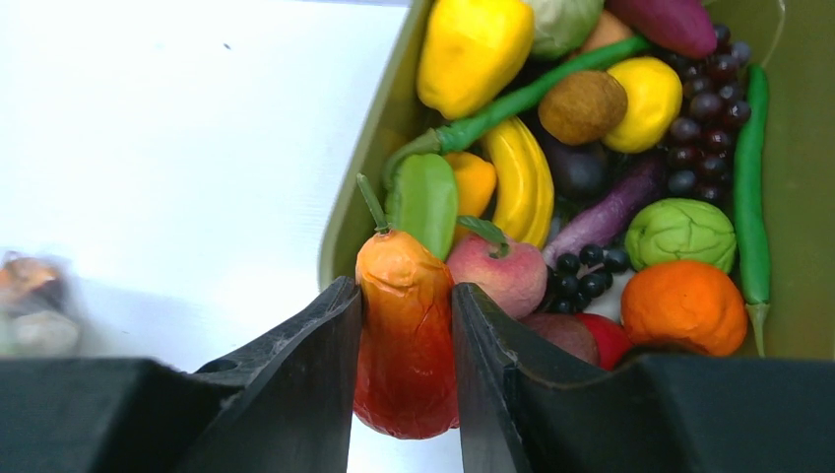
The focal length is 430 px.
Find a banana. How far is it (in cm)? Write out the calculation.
Position in the image: (518, 182)
Endpoints: (497, 187), (552, 179)
Size in pixels = sqrt((552 - 497)**2 + (187 - 179)**2) = 56 px
Real size ~ 4.3 cm
Depth = focal length * real size / size in pixels = 430 * 4.3 / 56 = 33.0 cm
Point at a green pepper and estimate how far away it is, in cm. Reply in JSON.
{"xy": [424, 202], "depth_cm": 28.5}
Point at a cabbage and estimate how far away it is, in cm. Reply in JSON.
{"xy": [678, 232], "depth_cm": 28.7}
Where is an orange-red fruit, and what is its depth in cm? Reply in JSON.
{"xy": [404, 346], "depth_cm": 13.9}
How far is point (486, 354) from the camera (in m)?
0.082
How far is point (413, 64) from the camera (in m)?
0.295
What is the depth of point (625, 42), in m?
0.346
